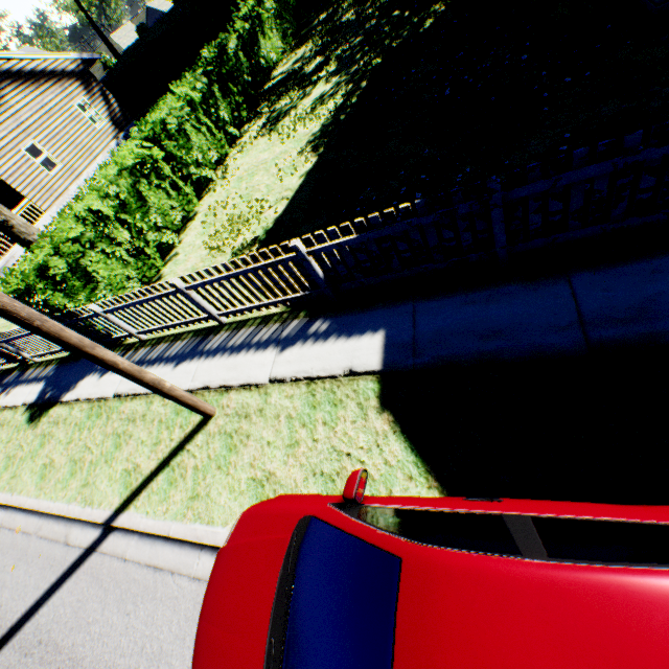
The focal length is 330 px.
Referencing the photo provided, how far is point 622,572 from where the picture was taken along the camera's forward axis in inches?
54.0

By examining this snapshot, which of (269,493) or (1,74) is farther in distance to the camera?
(1,74)

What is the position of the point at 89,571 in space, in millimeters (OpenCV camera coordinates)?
(-3521, 3401, 4805)

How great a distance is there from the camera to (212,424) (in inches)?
201

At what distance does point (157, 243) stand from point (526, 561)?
10122mm

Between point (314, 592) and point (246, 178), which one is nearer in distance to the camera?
point (314, 592)

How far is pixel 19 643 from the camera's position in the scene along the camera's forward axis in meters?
4.66

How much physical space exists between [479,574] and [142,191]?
10.8m

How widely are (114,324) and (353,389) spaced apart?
5.88 meters

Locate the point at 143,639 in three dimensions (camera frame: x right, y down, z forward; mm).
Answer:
(-2218, 3542, 3889)

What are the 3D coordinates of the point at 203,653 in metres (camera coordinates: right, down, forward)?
(-1.02, 2.49, 2.61)

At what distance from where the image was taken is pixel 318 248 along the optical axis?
4.62 m

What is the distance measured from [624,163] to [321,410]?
4092 mm

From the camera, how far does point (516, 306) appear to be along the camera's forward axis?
391cm

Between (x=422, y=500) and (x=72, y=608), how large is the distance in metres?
5.41

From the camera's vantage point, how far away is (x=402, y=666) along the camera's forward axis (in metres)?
1.55

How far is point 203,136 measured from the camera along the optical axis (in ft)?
36.6

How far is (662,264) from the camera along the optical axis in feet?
11.3

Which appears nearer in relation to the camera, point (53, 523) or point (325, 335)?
point (325, 335)

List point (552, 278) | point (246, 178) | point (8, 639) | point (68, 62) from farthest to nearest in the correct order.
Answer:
1. point (68, 62)
2. point (246, 178)
3. point (8, 639)
4. point (552, 278)

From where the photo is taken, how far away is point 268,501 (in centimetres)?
303

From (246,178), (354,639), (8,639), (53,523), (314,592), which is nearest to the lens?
(354,639)

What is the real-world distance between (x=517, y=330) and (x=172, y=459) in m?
5.10
